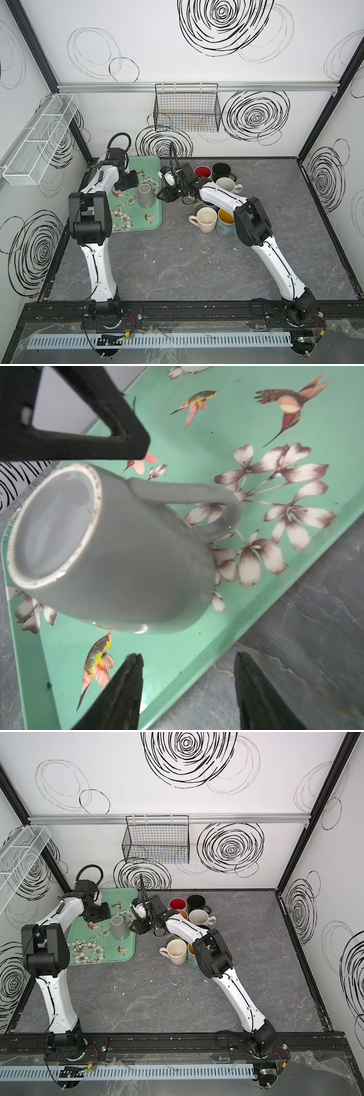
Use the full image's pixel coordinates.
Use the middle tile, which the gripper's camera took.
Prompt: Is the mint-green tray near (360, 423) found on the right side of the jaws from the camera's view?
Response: yes

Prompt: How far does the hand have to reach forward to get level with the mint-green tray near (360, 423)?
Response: 11.1 centimetres

